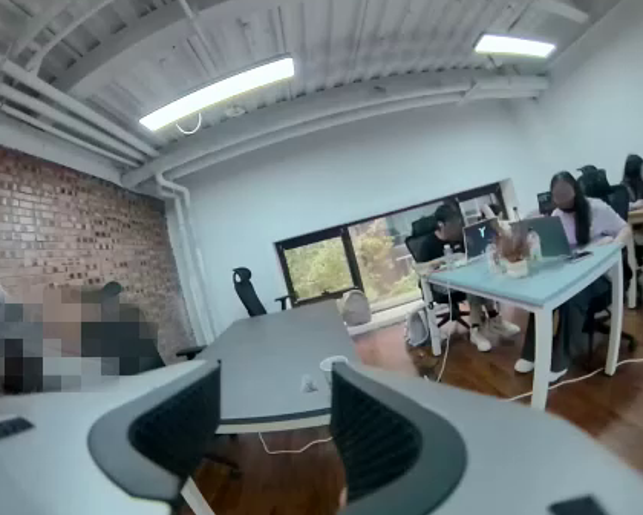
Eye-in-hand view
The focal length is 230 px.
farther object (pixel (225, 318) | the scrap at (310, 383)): Pixel (225, 318)
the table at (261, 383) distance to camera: 0.72 metres
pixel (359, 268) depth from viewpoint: 2.90 metres
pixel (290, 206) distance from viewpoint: 2.70 metres
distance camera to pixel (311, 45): 1.65 metres
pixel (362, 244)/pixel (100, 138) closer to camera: Pixel (100, 138)
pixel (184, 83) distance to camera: 1.51 metres
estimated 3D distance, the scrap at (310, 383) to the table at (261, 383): 0.18 metres
